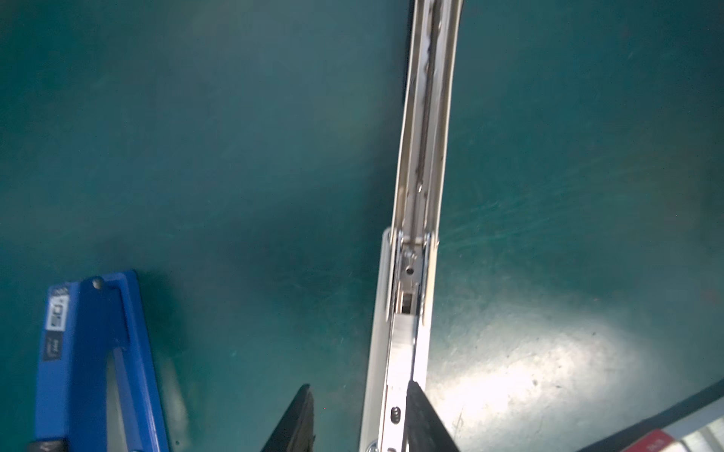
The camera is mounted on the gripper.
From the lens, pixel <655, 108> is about 5.4 inches away.
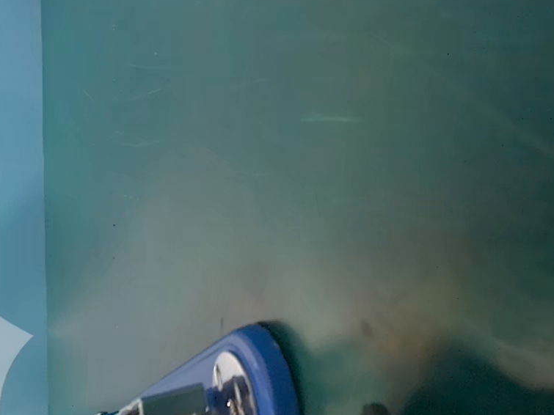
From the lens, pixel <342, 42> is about 3.9 inches away.
